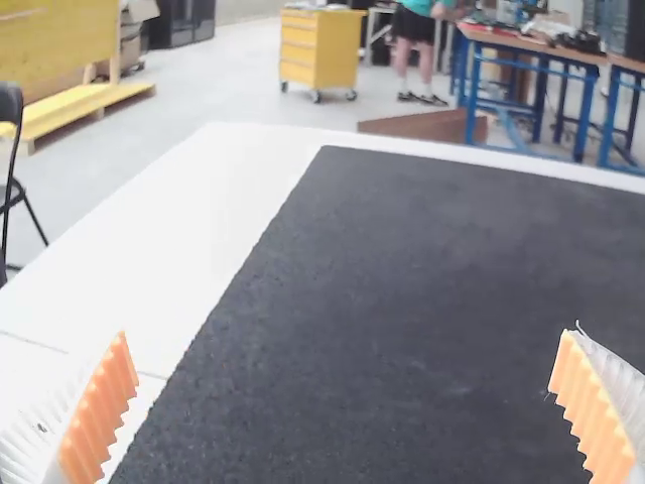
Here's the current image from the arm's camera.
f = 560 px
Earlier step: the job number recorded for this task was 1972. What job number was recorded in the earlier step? Job number 1972.
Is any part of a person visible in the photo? Yes, a person is partly visible in the background.
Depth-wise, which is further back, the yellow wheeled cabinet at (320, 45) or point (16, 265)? the yellow wheeled cabinet at (320, 45)
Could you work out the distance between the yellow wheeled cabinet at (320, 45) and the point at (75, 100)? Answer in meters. approx. 2.20 meters
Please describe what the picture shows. The picture shows a workshop seen past two orange-and-white ridged gripper fingers, with a dark mat on a white surface in the foreground and furniture and a person in the background.
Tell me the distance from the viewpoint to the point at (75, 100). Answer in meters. approx. 4.11 meters
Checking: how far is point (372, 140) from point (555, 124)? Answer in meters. approx. 3.67 meters
